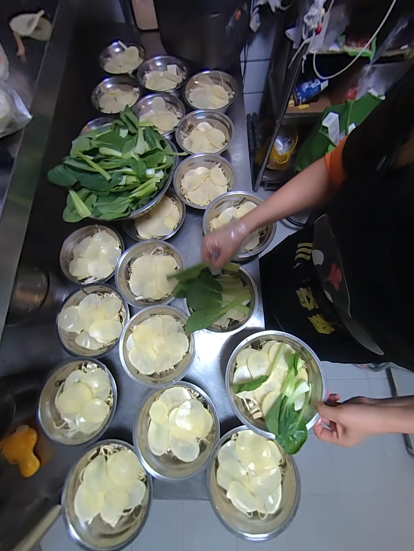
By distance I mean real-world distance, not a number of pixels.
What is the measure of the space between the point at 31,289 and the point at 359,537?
2.02 meters

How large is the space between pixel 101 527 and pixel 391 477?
1757 millimetres

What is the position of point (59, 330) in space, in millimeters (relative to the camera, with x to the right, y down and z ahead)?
(-385, 144, 468)

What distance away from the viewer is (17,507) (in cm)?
38.5

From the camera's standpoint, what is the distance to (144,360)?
1.493 feet

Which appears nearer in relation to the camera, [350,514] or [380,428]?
[380,428]

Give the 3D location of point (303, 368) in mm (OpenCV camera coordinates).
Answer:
(204, 198, 381)

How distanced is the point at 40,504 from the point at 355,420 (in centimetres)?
68.2

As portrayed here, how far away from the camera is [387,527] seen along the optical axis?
1.04 m

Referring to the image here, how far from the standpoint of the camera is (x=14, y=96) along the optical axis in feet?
1.00

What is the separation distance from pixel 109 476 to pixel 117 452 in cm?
4.1

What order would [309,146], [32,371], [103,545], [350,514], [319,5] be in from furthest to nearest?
[350,514]
[309,146]
[319,5]
[32,371]
[103,545]

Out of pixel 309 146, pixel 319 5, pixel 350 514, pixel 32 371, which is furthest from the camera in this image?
pixel 350 514

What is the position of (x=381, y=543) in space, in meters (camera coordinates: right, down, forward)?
(0.976, 1.505, 1.002)

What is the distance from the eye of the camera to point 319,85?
83.6 cm

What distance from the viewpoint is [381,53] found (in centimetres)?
72.6

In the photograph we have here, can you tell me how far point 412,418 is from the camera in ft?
0.92

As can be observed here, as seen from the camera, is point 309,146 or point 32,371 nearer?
point 32,371

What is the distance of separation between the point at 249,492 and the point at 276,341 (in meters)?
0.32

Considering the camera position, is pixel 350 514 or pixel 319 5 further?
pixel 350 514

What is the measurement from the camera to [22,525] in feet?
1.19

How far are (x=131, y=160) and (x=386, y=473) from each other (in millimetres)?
2164

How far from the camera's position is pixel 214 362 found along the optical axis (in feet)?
1.61
